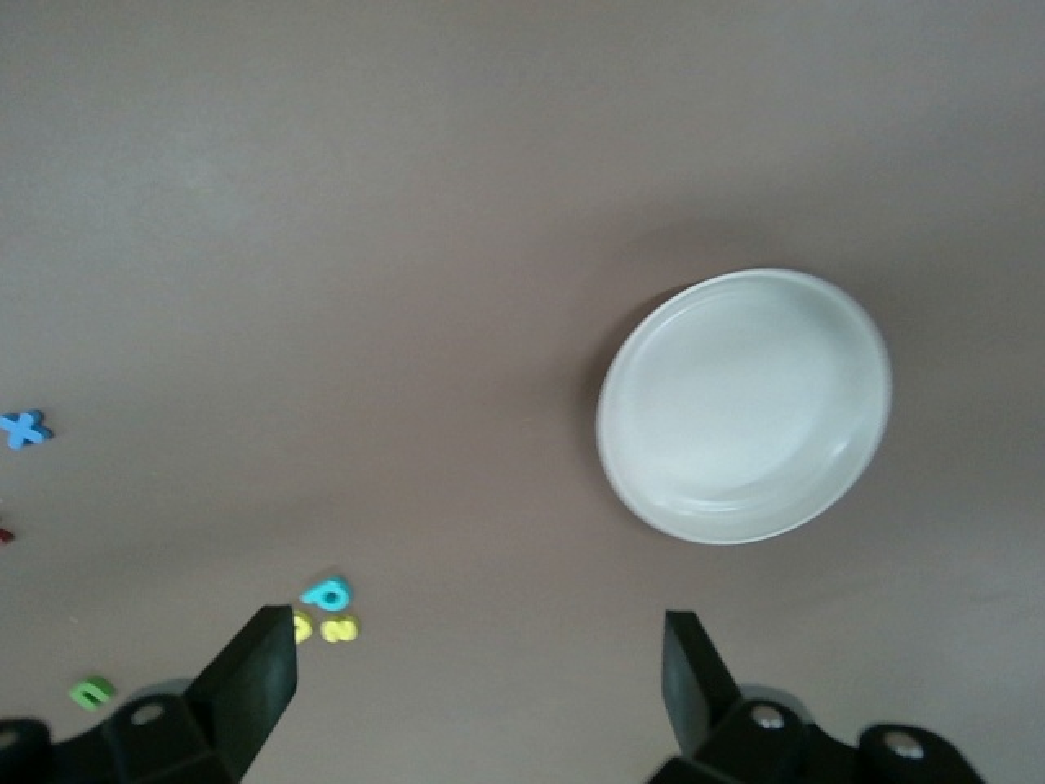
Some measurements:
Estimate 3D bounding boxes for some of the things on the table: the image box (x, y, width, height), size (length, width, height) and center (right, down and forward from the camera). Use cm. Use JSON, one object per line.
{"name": "white plate", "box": [596, 270, 296, 274], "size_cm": [19.5, 19.0, 2.0], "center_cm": [15.1, 1.5, 43.9]}

